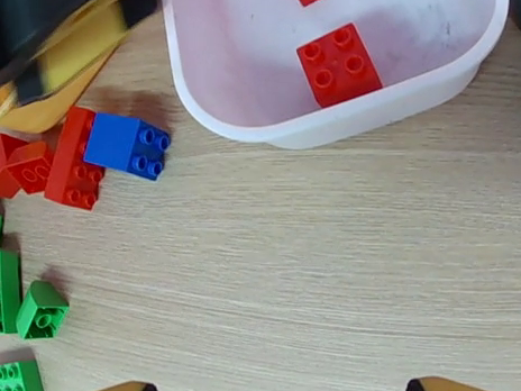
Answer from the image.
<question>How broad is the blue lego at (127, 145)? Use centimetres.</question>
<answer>3.1</answer>
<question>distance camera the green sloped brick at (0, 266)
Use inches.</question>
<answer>12.0</answer>
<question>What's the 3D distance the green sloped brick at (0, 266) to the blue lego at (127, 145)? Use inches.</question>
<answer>6.0</answer>
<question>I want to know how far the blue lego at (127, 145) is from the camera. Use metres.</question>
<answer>0.266</answer>
